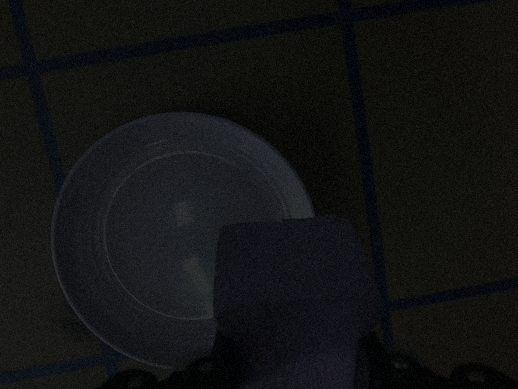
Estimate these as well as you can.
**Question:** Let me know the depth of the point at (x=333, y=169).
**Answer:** 29.9 centimeters

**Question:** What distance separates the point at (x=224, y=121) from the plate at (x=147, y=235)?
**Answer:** 11.1 centimeters

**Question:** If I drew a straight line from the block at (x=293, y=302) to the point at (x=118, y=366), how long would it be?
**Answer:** 26.1 centimeters

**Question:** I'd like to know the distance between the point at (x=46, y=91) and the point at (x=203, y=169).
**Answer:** 13.0 centimeters

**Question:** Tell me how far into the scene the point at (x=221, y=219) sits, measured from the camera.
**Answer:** 29.9 centimeters

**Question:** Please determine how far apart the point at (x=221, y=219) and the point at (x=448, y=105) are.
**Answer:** 20.2 centimeters

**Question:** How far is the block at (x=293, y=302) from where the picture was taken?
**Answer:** 12.2 centimeters

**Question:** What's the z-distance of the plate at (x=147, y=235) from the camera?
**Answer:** 29.7 centimeters

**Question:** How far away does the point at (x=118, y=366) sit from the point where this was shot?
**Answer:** 31.8 centimeters

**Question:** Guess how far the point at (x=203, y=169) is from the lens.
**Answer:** 29.1 centimeters

